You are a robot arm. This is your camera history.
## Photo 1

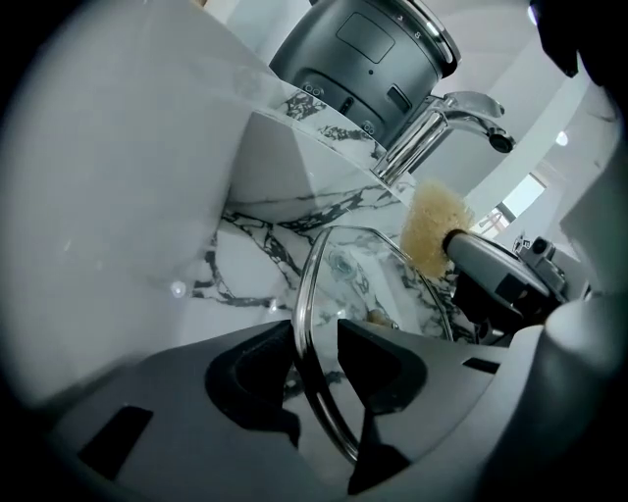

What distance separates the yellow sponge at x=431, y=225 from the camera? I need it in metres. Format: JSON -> {"answer_m": 0.111}
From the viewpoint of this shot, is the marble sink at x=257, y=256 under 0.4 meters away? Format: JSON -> {"answer": true}
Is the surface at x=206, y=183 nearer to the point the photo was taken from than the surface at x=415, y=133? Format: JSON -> {"answer": true}
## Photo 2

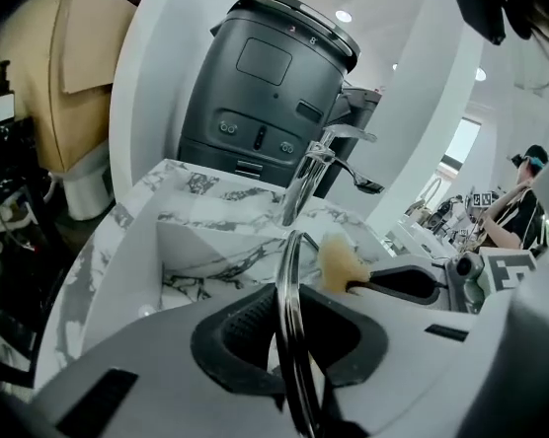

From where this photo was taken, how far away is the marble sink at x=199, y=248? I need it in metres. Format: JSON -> {"answer_m": 0.218}
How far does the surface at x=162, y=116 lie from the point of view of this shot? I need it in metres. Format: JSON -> {"answer_m": 0.498}
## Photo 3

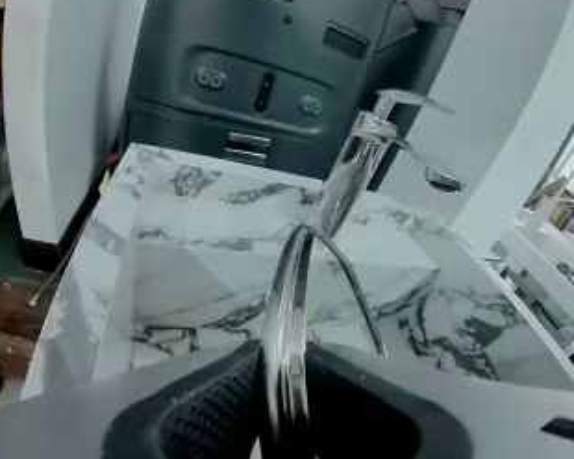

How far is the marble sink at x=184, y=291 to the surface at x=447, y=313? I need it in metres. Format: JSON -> {"answer_m": 0.358}
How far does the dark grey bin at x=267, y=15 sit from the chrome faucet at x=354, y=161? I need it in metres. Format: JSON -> {"answer_m": 0.432}
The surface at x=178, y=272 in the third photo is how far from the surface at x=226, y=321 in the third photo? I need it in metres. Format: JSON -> {"answer_m": 0.102}
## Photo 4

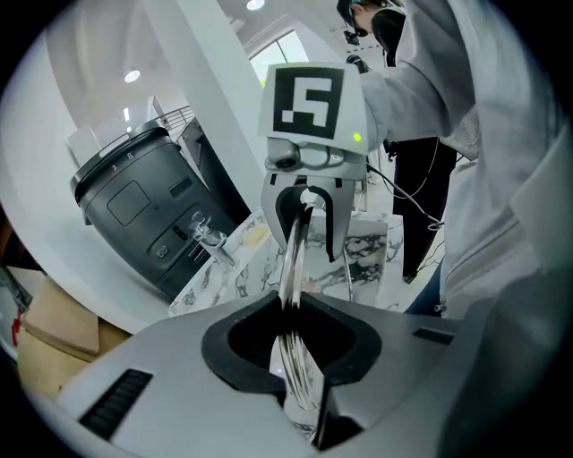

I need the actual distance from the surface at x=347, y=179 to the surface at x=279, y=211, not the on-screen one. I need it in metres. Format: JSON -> {"answer_m": 0.084}
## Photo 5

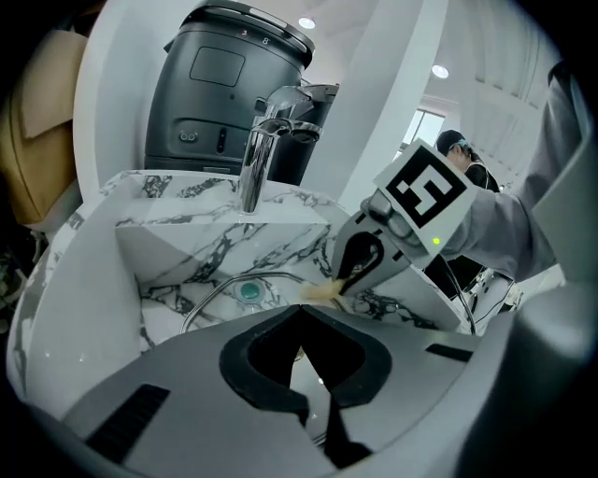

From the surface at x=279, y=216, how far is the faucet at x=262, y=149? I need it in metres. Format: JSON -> {"answer_m": 0.125}
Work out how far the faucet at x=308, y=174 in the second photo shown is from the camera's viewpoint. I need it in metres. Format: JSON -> {"answer_m": 0.212}
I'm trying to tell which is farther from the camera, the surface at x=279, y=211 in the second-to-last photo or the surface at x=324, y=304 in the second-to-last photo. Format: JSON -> {"answer": "surface at x=279, y=211 in the second-to-last photo"}
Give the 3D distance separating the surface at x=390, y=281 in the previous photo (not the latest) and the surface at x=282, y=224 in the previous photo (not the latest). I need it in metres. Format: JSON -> {"answer_m": 0.195}
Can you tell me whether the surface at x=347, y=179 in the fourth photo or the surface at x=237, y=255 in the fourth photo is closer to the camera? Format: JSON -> {"answer": "surface at x=347, y=179 in the fourth photo"}
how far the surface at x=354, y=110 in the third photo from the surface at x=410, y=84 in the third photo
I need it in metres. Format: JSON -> {"answer_m": 0.382}
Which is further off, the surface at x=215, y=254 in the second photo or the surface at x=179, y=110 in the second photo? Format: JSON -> {"answer": "surface at x=179, y=110 in the second photo"}
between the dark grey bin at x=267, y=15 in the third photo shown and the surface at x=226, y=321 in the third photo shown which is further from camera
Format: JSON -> {"answer": "dark grey bin at x=267, y=15 in the third photo shown"}
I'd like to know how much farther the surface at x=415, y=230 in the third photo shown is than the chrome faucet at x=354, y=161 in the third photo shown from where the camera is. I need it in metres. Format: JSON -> {"answer_m": 0.165}
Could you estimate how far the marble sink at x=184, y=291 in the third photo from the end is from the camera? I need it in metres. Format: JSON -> {"answer_m": 0.283}
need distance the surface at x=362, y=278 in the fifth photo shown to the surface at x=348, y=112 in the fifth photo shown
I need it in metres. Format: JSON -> {"answer_m": 0.573}
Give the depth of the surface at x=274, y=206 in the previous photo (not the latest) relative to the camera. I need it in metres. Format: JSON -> {"answer_m": 0.162}
